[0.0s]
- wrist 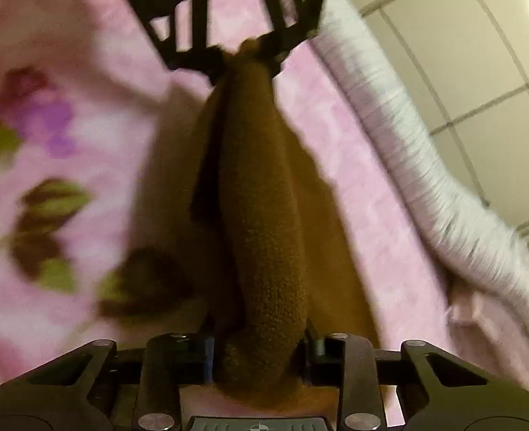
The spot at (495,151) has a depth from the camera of 1.531 metres.
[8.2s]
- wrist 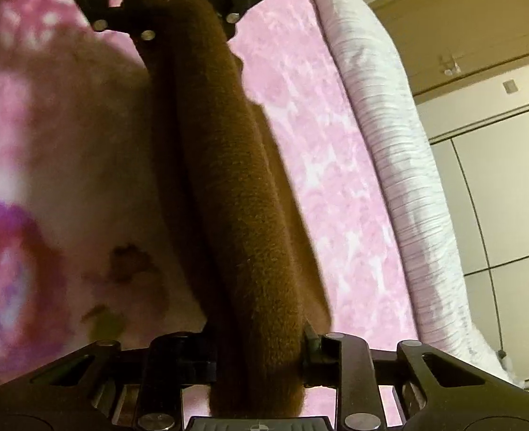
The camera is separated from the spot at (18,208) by 0.129 metres.
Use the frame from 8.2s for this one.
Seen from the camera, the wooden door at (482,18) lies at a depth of 1.580 metres.
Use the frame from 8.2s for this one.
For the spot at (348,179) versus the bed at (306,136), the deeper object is the spot at (348,179).
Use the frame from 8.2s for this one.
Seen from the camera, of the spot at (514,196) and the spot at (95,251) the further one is the spot at (514,196).
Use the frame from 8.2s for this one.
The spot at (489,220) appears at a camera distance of 1.611 metres.
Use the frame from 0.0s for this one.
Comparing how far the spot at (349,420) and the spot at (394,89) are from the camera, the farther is the spot at (394,89).
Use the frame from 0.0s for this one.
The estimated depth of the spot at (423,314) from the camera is 0.529 metres.
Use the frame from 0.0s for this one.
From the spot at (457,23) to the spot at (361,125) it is 1.397 metres.
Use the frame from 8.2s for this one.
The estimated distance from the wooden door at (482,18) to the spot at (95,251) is 2.338 metres.
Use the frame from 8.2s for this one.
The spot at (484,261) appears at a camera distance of 1.617 metres.
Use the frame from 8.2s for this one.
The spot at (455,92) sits 1.739 metres from the camera.
